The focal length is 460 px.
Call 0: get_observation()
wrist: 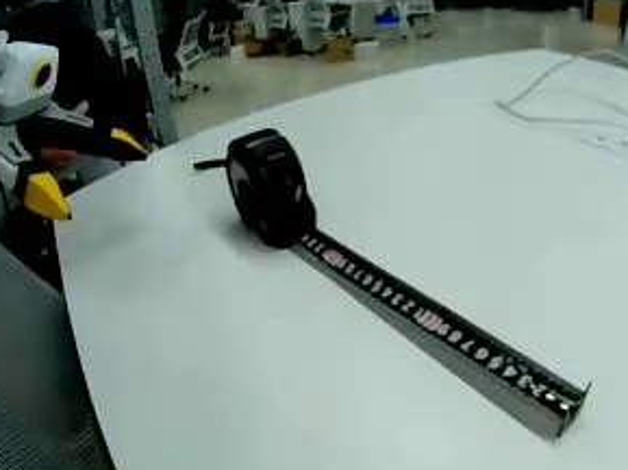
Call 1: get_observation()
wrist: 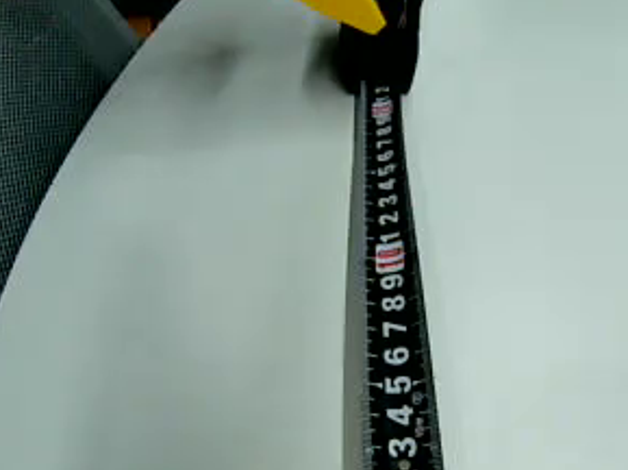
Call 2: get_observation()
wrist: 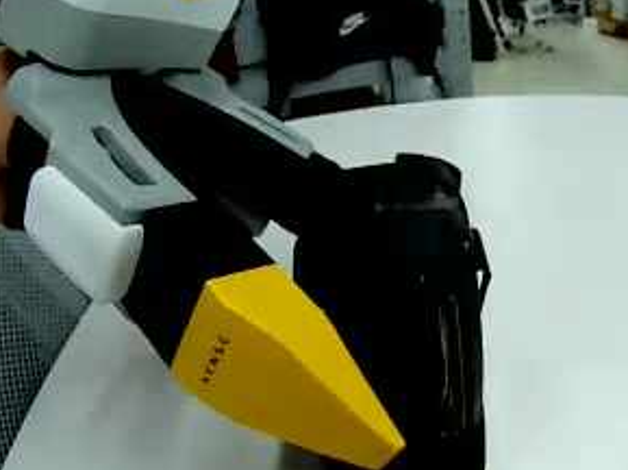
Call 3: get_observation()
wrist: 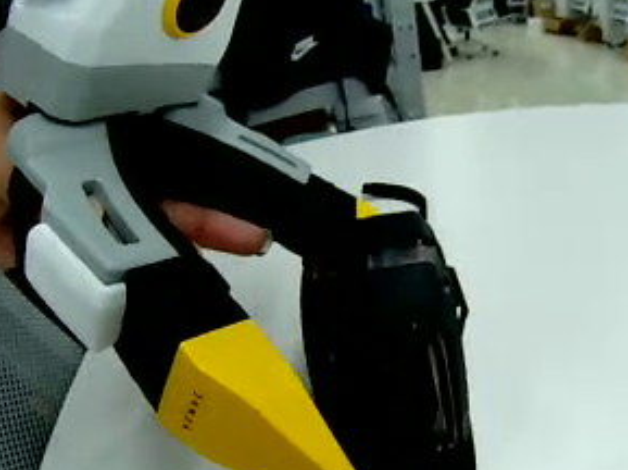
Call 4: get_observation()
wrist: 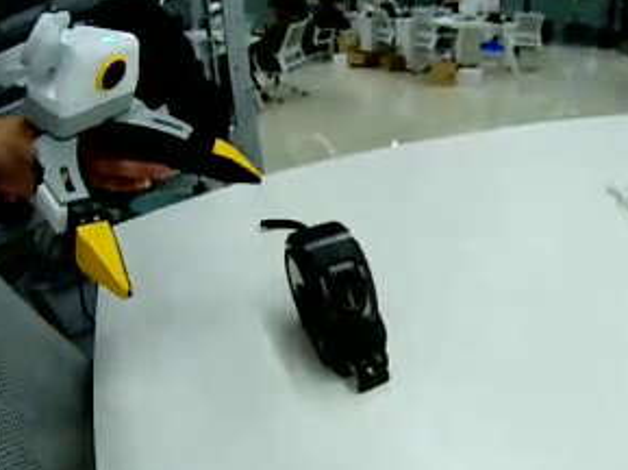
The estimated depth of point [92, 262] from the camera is 24 cm.
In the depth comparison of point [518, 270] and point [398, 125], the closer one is point [518, 270].
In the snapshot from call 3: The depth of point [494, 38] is 374 cm.
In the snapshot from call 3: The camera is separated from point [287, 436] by 9 cm.
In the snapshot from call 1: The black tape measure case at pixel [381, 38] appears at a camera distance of 24 cm.
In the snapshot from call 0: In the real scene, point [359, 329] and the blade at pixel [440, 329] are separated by 5 cm, point to point.
